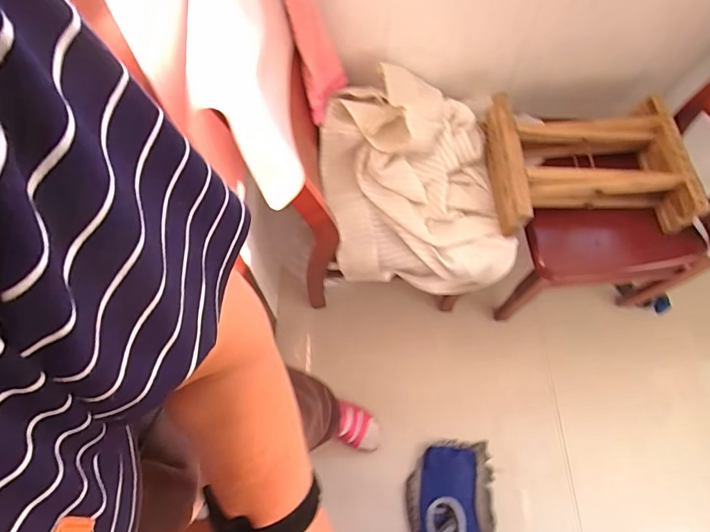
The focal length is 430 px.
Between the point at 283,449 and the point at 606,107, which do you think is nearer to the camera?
the point at 283,449

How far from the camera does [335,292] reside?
3.958 ft

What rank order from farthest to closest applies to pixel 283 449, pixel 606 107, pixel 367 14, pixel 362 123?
pixel 606 107
pixel 367 14
pixel 362 123
pixel 283 449

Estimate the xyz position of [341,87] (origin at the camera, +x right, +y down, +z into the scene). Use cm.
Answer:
(-2.7, -36.1, 88.0)

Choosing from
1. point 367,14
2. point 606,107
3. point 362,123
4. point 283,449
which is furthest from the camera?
point 606,107

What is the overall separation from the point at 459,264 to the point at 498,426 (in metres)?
0.54

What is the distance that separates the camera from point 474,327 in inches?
48.40

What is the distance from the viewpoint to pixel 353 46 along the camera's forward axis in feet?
3.39

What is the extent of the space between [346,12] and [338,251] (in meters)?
0.52

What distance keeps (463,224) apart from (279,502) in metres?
0.68

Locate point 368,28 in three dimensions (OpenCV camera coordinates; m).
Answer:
(0.030, -0.531, 0.968)

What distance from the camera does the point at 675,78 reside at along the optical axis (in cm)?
99.9

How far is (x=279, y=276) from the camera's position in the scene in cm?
119.0

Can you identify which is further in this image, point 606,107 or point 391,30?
point 606,107

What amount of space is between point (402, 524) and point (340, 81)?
3.211ft

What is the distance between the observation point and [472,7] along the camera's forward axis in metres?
0.89

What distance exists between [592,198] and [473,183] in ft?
0.79

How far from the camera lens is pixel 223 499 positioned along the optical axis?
307 millimetres

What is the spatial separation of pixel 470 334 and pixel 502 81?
0.67 meters

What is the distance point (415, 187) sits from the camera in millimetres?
857

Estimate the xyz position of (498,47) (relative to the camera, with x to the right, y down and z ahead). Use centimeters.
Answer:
(32.9, -50.1, 99.6)

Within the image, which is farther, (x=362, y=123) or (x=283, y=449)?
(x=362, y=123)

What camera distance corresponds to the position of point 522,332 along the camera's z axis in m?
1.21
